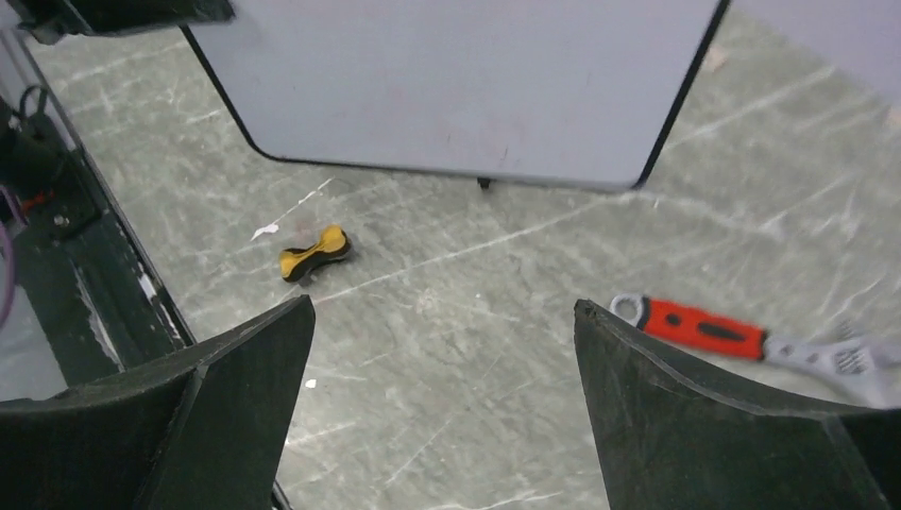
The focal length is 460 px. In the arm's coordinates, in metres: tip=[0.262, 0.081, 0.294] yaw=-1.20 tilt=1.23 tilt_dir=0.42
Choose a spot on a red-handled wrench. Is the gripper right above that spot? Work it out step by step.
Red-handled wrench: at (707, 327)
Where the gripper would land: (498, 386)
Error right in the image ~ 0.186 m
Error up in the image ~ 0.047 m
Image right, in the arm's axes = (cos(yaw), sin(yaw)) = (cos(-1.20), sin(-1.20)) = (0.362, -0.932)
Image up, in the arm's axes = (-sin(yaw), cos(yaw)) = (0.932, 0.362)
Move = error right * image right + error up * image up = 0.186 * (0.362, -0.932) + 0.047 * (0.932, 0.362) = (0.111, -0.156) m
Goal = tip + move = (0.262, 0.081) + (0.111, -0.156) = (0.373, -0.075) m
Length of the move = sqrt(0.111**2 + (-0.156)**2) = 0.191 m
Lined up (within 0.02 m)? 0.191 >= 0.02, so no
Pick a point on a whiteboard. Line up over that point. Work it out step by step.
Whiteboard: at (468, 74)
Where the gripper would land: (498, 386)
Error right in the image ~ 0.000 m
Error up in the image ~ 0.160 m
Image right, in the arm's axes = (cos(yaw), sin(yaw)) = (cos(-1.20), sin(-1.20)) = (0.362, -0.932)
Image up, in the arm's axes = (-sin(yaw), cos(yaw)) = (0.932, 0.362)
Move = error right * image right + error up * image up = 0.000 * (0.362, -0.932) + 0.160 * (0.932, 0.362) = (0.149, 0.058) m
Goal = tip + move = (0.262, 0.081) + (0.149, 0.058) = (0.411, 0.139) m
Length of the move = sqrt(0.149**2 + 0.058**2) = 0.160 m
Already lined up (within 0.02 m)? 0.160 >= 0.02, so no
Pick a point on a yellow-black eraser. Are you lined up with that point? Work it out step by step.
Yellow-black eraser: at (313, 253)
Where the gripper would land: (498, 386)
Error right in the image ~ -0.178 m
Error up in the image ~ 0.125 m
Image right, in the arm's axes = (cos(yaw), sin(yaw)) = (cos(-1.20), sin(-1.20)) = (0.362, -0.932)
Image up, in the arm's axes = (-sin(yaw), cos(yaw)) = (0.932, 0.362)
Move = error right * image right + error up * image up = -0.178 * (0.362, -0.932) + 0.125 * (0.932, 0.362) = (0.052, 0.211) m
Goal = tip + move = (0.262, 0.081) + (0.052, 0.211) = (0.314, 0.292) m
Length of the move = sqrt(0.052**2 + 0.211**2) = 0.217 m
Lined up (within 0.02 m)? 0.217 >= 0.02, so no
